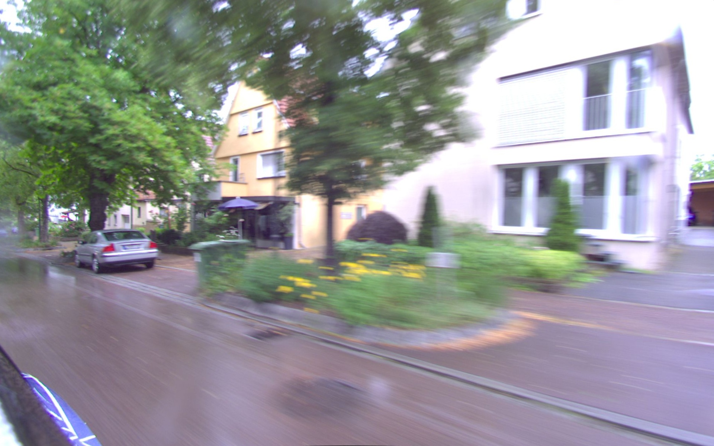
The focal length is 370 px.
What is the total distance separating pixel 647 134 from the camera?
9.46 meters

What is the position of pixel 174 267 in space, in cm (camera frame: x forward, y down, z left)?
(1330, 159, 634)

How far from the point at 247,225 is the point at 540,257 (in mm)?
16786

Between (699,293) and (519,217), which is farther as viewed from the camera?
(519,217)

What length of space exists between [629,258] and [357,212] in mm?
14046

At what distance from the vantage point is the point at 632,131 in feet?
31.7

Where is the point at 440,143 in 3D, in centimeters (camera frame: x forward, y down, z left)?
(944, -194, -227)

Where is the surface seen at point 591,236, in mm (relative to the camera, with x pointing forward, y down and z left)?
(9764, 388, -6312)

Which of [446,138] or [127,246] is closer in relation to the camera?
[446,138]

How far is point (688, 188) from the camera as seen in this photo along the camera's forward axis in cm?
2601

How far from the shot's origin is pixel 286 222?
59.2 feet

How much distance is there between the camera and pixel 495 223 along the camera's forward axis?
12.2 metres

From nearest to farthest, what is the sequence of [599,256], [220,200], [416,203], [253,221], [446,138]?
[446,138] → [599,256] → [416,203] → [220,200] → [253,221]

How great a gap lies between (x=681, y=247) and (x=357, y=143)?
506 inches

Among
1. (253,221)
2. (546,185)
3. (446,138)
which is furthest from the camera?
(253,221)

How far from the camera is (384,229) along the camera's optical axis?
10.8 metres

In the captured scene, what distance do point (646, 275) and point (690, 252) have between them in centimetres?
467

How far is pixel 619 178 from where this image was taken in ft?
32.9

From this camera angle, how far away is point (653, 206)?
10.7 m

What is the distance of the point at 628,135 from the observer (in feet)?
31.9

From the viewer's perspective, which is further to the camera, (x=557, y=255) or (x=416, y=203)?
(x=416, y=203)

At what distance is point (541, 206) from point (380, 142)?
787cm

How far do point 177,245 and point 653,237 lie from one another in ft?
61.4
